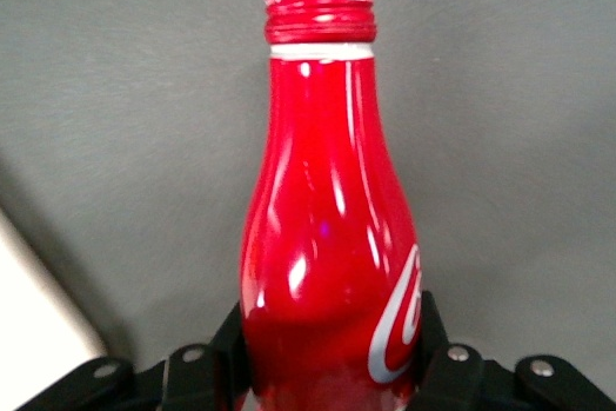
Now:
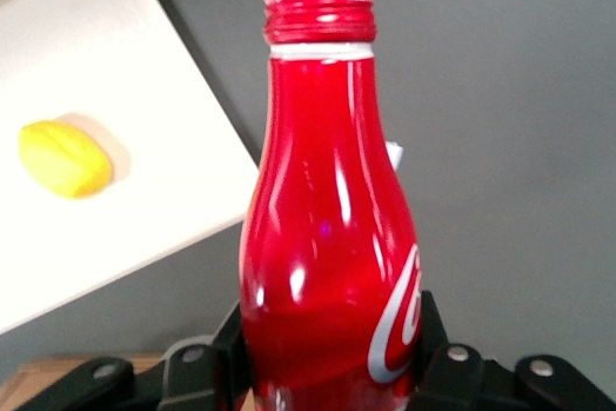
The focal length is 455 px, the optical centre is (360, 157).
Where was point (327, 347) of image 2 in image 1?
moved
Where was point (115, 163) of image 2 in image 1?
out of view
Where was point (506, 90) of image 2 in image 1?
out of view
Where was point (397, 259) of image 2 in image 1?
moved
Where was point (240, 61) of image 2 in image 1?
[23, 89]
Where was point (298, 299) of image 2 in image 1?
moved
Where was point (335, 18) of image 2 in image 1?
moved
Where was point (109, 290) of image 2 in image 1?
out of view
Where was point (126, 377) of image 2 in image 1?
on the gripper
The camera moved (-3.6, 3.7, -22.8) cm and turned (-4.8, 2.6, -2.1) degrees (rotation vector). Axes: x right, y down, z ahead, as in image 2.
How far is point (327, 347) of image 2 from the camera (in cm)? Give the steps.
Match in image 1: it moved, so can't triangulate
Depth by eye ≈ 11.5 cm
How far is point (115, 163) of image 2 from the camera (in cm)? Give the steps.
Match in image 1: out of view, so can't triangulate
Depth by eye ≈ 41.4 cm
